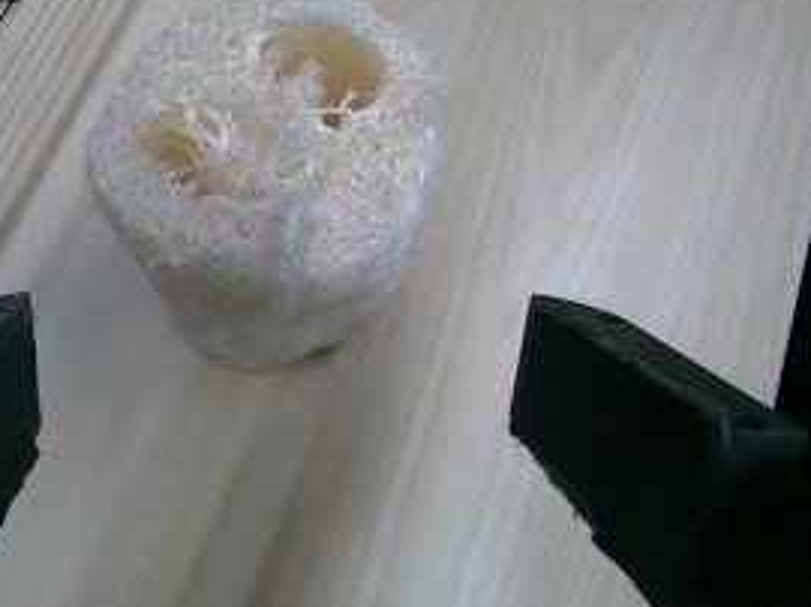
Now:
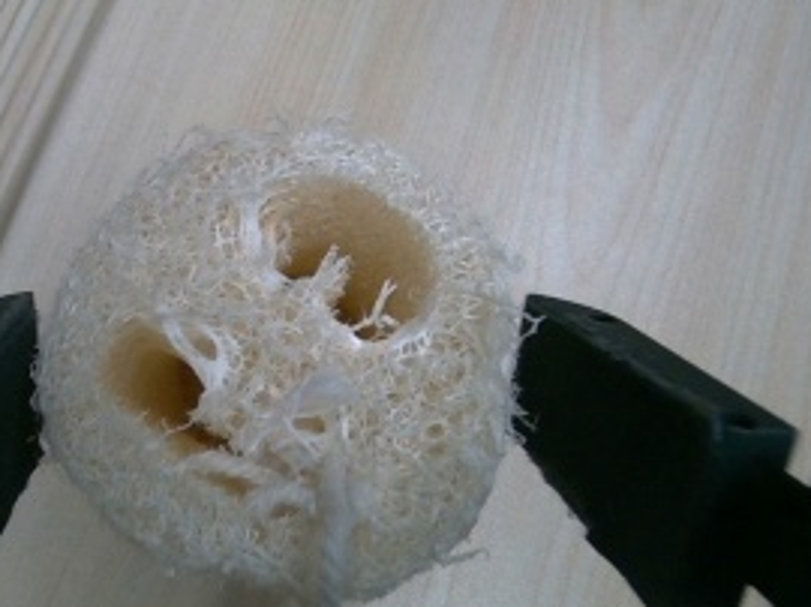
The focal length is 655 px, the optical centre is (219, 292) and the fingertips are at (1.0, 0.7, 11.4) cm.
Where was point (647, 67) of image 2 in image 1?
[619, 22]
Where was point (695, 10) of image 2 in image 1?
out of view
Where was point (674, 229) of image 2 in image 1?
[638, 152]
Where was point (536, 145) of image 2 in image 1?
[517, 83]
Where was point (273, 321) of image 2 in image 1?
[262, 106]
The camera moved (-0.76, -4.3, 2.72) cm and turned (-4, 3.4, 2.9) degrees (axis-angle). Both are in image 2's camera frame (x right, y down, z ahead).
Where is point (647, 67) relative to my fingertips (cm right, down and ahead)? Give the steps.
In image 1: (619, 22)
Lens distortion: small
Without the rotation = (619, 22) rotated by (4, -3.4, -2.9) degrees = (564, -42)
Shift in y = -42 - 67 = -109 px
Pixels from centre = -42 - 292 = -334 px
Depth = (focal length × move down - pixels from centre × move ahead) / shift = (655 × (-4.3) - (-334) × 2.72) / (-109) = (-2816.5 - (-908.48)) / (-109) = -1908.02 / (-109) = 17.5 cm
Right of the camera ≈ 11.6 cm
Down from the camera ≈ -6.1 cm
Offset = (right, down, depth) - fingertips = (11.6, -6.1, 17.5) - (1.0, 0.7, 11.4) = (10.6, -6.8, 6.1) cm
If I closed now, would that point be between the fingertips? no
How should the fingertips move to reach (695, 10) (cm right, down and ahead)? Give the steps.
In image 1: out of view, so can't triangulate
Depth ≈ 17.6 cm
Right of the camera ≈ 12.9 cm
Down from the camera ≈ -7.7 cm
Offset = (right, down, depth) - fingertips = (12.9, -7.7, 17.6) - (1.0, 0.7, 11.4) = (11.9, -8.4, 6.2) cm
If I closed now, would that point be between the fingertips? no
